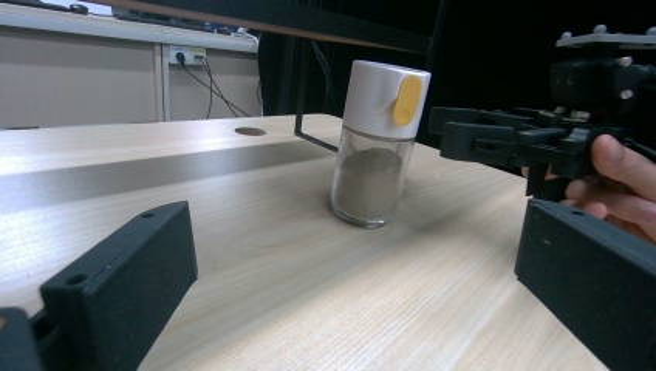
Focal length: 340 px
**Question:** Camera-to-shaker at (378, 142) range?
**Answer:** 28.6 cm.

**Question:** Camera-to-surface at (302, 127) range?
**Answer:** 64.9 cm.

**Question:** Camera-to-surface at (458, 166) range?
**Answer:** 55.6 cm.

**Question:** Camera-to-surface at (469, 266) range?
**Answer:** 28.2 cm.

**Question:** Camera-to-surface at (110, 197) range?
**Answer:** 30.4 cm.

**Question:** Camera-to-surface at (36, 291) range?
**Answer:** 19.2 cm.

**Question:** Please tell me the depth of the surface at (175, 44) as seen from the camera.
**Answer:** 154.2 cm.

